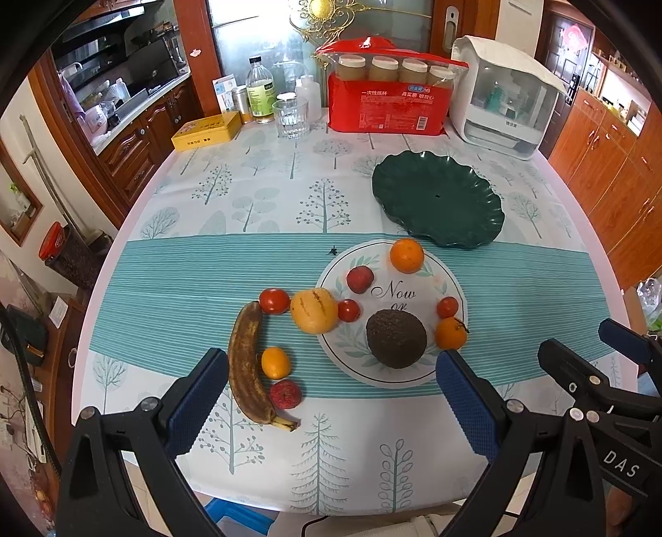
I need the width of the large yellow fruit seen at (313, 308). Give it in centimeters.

Approximately 5.0 centimeters.

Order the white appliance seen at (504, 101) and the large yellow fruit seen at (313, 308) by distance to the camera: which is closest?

The large yellow fruit, by the look of it.

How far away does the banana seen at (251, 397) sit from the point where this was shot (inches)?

The camera is 9.1 inches from the banana seen at (251, 397).

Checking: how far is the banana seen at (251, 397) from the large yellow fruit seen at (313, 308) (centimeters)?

That's roughly 11.4 centimeters.

